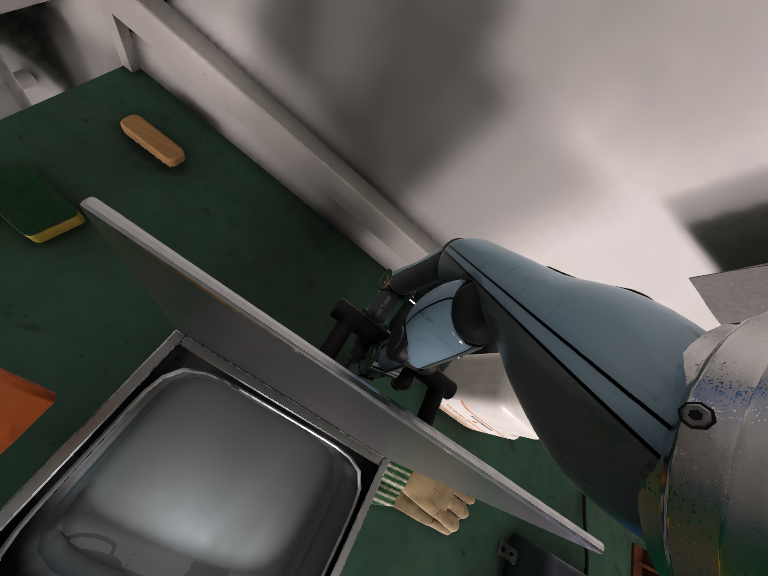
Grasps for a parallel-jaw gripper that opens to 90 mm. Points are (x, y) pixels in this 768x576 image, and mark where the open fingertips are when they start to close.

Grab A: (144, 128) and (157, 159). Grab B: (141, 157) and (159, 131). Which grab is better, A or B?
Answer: B

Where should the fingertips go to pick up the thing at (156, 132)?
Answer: [[140, 164], [168, 132]]

